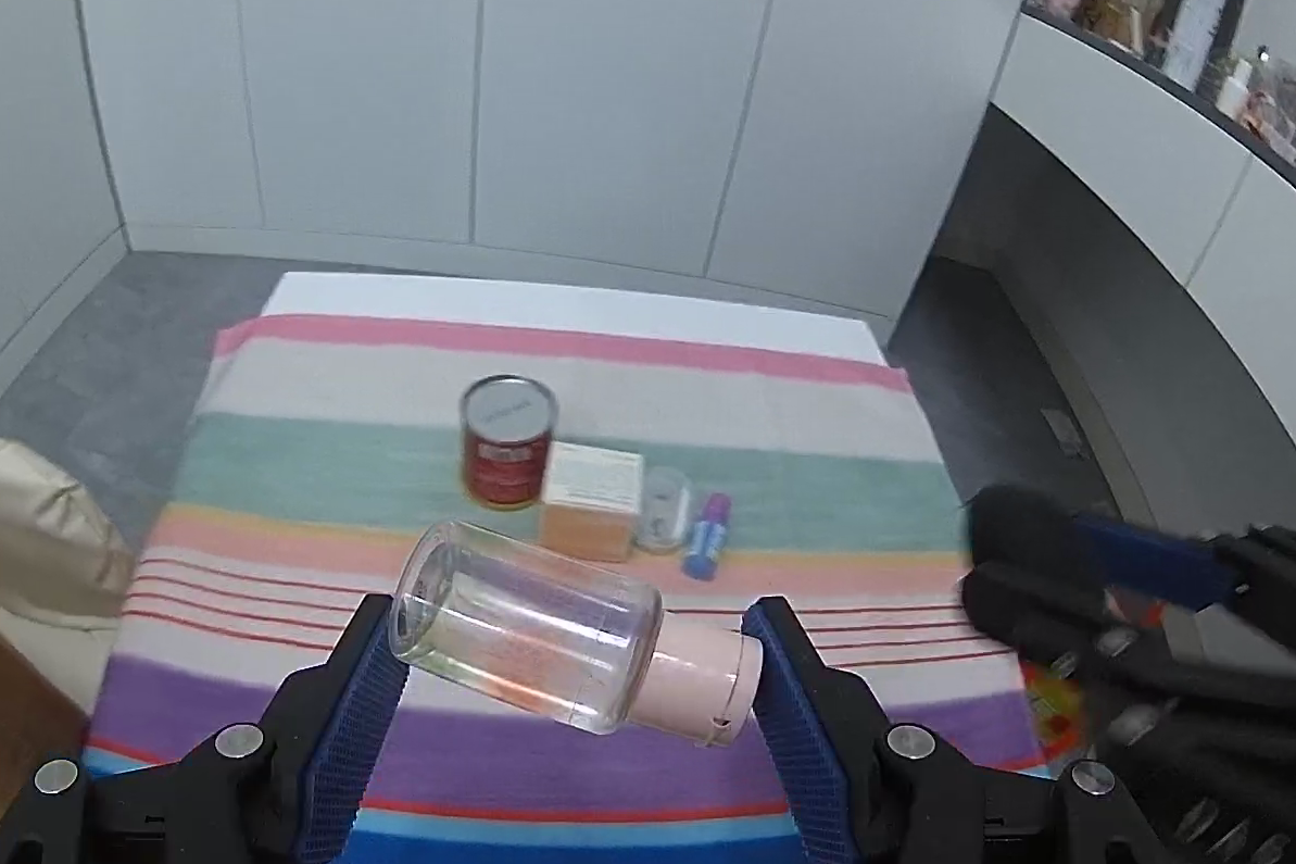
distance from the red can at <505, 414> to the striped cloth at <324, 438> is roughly 14 cm
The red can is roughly 5 cm across.
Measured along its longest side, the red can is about 8 cm.
